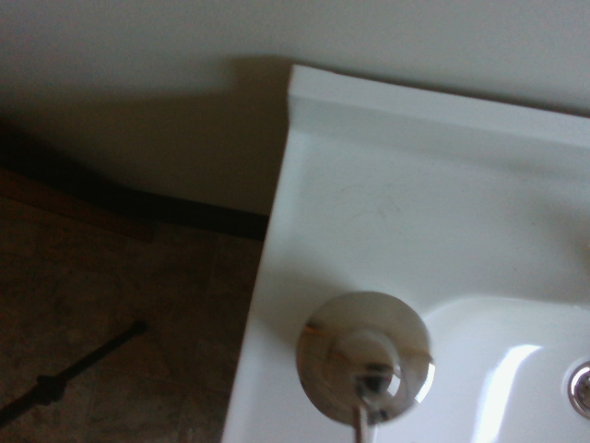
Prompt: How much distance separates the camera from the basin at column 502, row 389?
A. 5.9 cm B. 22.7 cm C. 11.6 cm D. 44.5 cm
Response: D.

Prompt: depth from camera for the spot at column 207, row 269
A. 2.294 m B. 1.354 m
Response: B.

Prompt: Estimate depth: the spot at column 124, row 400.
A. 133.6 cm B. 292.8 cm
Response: A.

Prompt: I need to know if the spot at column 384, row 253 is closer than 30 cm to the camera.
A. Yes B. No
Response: B.

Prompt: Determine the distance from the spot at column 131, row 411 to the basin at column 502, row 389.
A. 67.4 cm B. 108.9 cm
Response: B.

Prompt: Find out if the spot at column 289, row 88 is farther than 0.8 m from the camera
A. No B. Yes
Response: A.

